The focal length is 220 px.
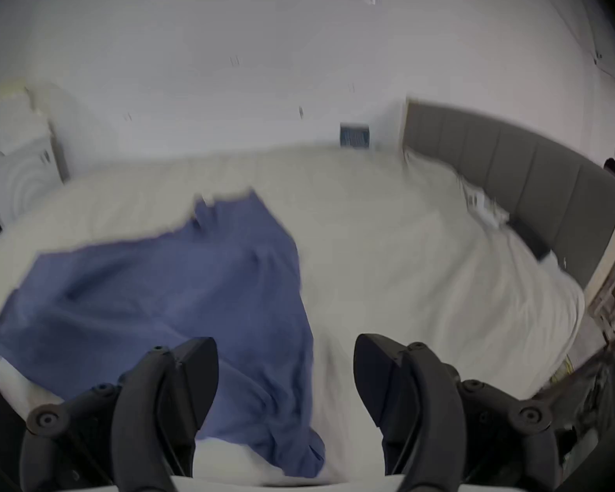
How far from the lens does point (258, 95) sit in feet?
3.095

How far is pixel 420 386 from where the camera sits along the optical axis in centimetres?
6.0

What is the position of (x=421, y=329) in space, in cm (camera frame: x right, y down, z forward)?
(15.7, 11.4, 26.6)

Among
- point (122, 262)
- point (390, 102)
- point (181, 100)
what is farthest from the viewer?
point (390, 102)

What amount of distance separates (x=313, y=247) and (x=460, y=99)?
5.203 ft

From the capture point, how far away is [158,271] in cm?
30.1

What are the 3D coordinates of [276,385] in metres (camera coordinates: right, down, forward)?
(-0.030, 0.144, 0.199)

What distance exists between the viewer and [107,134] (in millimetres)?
827

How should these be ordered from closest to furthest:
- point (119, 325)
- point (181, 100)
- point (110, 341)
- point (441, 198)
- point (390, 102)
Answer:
point (110, 341) < point (119, 325) < point (441, 198) < point (181, 100) < point (390, 102)

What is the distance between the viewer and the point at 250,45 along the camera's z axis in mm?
777

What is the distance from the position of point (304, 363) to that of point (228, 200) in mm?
412

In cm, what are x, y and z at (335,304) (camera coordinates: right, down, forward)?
(4.0, 8.1, 30.0)

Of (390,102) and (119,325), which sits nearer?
(119,325)

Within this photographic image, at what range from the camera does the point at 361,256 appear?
0.384m

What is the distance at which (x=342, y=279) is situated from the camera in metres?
0.339

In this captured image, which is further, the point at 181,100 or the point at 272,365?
the point at 181,100

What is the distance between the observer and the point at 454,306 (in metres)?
0.297

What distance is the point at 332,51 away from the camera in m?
0.859

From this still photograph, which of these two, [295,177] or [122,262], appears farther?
[295,177]

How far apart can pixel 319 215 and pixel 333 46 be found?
1.039m

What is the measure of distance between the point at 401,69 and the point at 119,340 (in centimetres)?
158.0

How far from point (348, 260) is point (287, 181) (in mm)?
360

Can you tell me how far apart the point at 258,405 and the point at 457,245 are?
48.0 centimetres
